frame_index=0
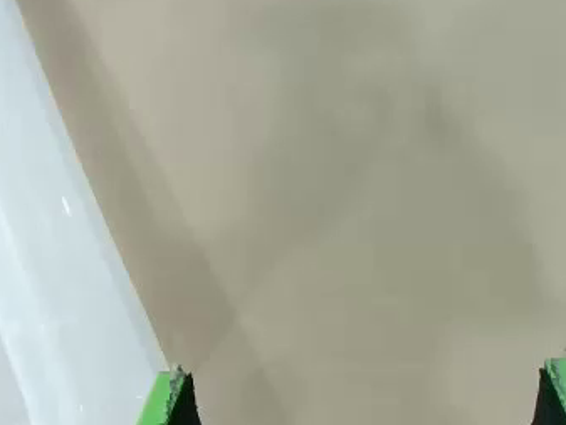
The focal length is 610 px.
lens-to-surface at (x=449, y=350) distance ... 230 mm
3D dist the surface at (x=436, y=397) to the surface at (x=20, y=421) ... 198 mm
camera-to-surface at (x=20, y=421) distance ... 271 mm
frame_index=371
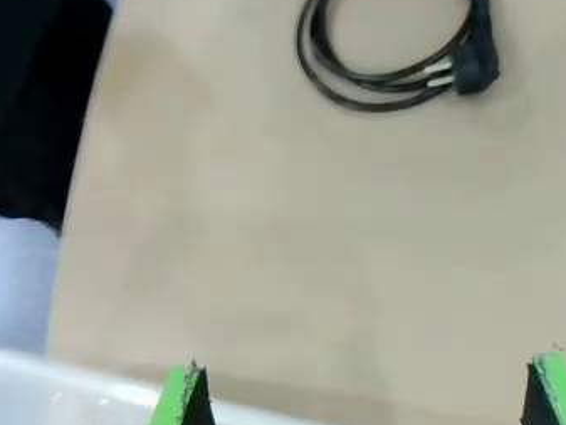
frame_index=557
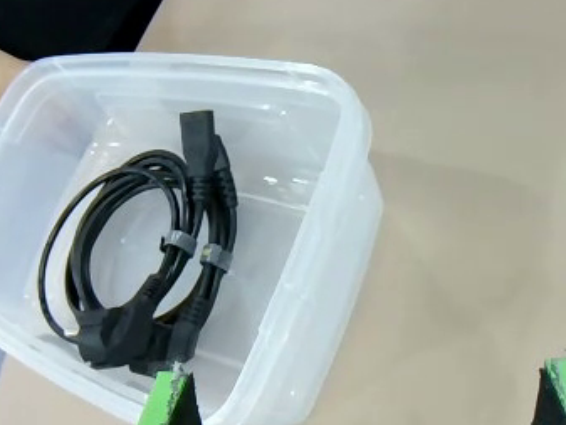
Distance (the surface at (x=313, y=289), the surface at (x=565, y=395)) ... 185 mm
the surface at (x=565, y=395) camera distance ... 113 mm
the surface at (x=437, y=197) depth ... 394 mm
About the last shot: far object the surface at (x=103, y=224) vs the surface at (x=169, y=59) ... The surface at (x=103, y=224)
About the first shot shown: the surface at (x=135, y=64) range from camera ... 281 mm
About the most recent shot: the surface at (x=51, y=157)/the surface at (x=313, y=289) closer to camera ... The surface at (x=313, y=289)
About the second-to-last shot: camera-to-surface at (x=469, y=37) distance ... 417 mm
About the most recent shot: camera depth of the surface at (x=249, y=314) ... 414 mm
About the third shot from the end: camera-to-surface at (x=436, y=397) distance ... 229 mm
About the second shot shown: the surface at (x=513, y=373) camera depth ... 363 mm
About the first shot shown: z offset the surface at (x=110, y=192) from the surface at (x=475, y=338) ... 47 mm
